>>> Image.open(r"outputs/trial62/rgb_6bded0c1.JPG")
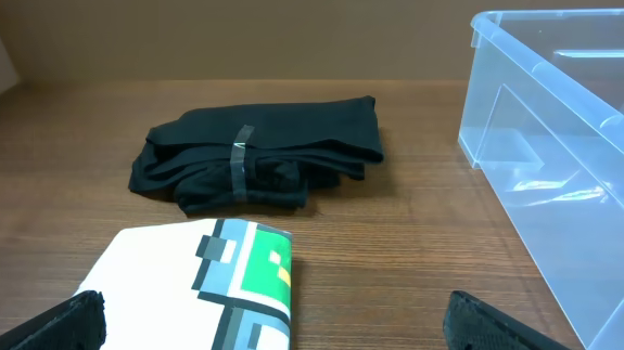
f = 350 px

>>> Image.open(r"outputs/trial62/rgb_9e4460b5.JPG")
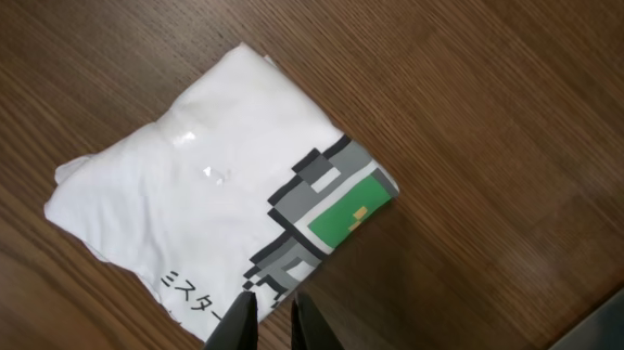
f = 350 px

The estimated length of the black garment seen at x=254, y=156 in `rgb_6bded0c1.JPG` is 257mm.
